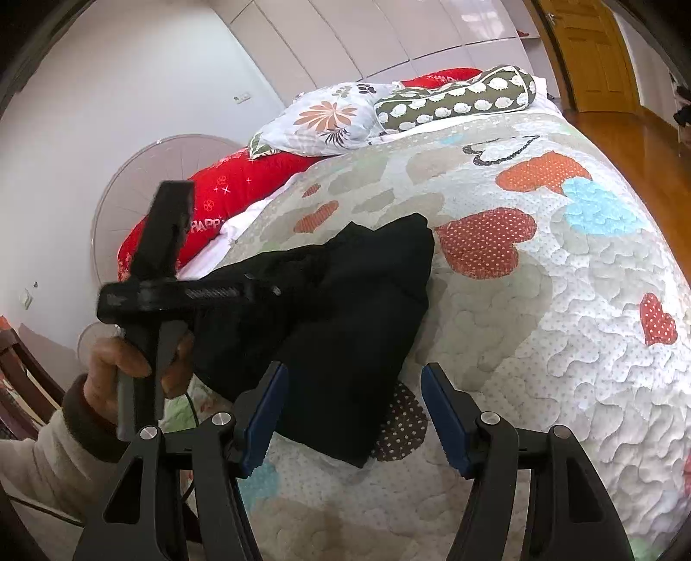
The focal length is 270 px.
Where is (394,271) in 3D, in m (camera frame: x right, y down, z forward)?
(0.029, -0.018, 0.183)

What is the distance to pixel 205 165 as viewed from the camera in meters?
1.495

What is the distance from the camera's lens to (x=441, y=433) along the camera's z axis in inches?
3.36

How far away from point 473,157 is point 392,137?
13.83 inches

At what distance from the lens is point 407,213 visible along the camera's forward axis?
0.918 ft

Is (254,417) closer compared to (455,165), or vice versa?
(254,417)

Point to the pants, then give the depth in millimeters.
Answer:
[354,327], 173 millimeters

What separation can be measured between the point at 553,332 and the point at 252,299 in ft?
0.624

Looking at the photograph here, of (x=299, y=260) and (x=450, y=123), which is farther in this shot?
(x=450, y=123)

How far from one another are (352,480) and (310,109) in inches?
34.51

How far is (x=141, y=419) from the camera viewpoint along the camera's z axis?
13.9 centimetres

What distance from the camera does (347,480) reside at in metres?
0.130

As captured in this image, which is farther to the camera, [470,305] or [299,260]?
[299,260]

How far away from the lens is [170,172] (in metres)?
1.298

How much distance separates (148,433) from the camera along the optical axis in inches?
2.32

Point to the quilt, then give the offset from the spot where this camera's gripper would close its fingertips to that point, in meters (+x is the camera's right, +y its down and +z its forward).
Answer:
(539,324), offset (0.117, -0.020, 0.008)

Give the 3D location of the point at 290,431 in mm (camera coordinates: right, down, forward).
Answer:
(-42, 91, 161)

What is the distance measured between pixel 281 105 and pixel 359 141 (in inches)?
80.79

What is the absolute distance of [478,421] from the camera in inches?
2.80
